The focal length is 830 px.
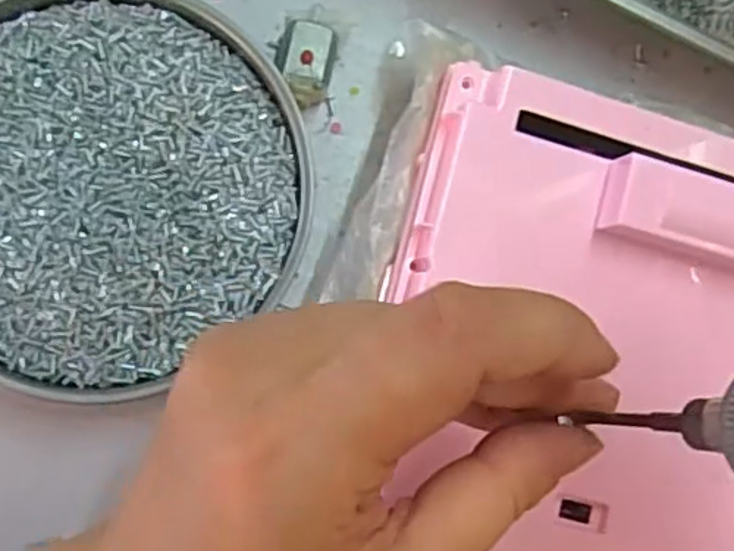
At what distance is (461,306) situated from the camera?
0.148 m

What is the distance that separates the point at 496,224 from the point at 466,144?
25 mm

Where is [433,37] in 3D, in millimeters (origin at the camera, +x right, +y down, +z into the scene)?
(22, -79, 272)

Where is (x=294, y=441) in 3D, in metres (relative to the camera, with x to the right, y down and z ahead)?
(-0.013, 0.029, 0.145)

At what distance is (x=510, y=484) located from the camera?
0.183 meters

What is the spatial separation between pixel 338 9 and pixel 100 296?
0.437 feet

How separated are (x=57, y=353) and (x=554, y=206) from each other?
16.5 cm

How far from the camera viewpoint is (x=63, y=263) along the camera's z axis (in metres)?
0.268

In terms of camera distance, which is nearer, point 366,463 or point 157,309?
point 366,463

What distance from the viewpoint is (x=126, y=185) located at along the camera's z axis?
281mm

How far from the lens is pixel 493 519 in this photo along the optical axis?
0.592ft

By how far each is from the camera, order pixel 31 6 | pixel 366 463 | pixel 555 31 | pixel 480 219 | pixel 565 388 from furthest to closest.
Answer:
pixel 555 31, pixel 31 6, pixel 480 219, pixel 565 388, pixel 366 463

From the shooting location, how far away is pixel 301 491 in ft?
0.478

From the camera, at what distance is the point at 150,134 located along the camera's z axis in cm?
28.1

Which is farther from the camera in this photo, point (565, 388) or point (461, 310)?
point (565, 388)

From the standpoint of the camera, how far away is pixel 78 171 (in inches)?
10.83

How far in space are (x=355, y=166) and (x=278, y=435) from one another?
0.168 meters

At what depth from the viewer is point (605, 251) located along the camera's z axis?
25.1 centimetres

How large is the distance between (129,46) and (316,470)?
18.5 cm

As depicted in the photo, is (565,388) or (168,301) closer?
(565,388)

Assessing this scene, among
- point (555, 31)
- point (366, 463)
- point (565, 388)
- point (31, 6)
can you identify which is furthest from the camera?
point (555, 31)

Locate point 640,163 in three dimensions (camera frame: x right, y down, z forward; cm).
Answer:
(7.9, -3.2, 24.0)

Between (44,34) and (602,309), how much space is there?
7.91 inches
